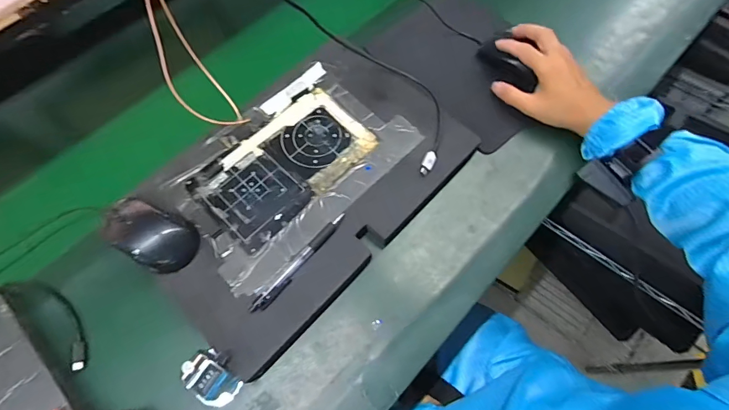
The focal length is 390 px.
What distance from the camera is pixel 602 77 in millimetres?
602

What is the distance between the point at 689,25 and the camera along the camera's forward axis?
58.6 cm

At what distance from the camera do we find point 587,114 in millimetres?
482

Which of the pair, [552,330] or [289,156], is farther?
[552,330]

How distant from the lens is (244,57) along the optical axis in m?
0.724

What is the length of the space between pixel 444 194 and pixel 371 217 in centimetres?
10.1

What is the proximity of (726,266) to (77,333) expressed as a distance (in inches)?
25.38

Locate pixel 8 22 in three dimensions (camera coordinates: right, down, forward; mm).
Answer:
(-490, -252, 555)

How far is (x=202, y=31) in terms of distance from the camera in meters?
0.737

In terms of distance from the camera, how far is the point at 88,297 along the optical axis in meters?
0.463

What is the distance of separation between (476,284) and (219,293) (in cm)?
28.6

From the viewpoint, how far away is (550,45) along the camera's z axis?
0.495 metres

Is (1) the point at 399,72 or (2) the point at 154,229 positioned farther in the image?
(1) the point at 399,72

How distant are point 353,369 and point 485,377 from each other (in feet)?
0.783

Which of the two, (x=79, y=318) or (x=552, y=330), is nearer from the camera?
(x=79, y=318)

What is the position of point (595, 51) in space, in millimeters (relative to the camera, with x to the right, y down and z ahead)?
(373, -247, 616)

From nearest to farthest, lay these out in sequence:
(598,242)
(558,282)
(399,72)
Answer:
(399,72) < (598,242) < (558,282)

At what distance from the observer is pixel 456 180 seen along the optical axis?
0.498 m

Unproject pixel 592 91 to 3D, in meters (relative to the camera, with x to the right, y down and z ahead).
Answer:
(0.289, -0.144, 0.485)

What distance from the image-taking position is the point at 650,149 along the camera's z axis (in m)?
0.433

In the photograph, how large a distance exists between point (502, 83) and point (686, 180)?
23.9cm

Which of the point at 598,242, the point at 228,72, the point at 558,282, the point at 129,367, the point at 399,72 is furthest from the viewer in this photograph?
the point at 558,282

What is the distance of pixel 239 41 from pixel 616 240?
2.326 feet
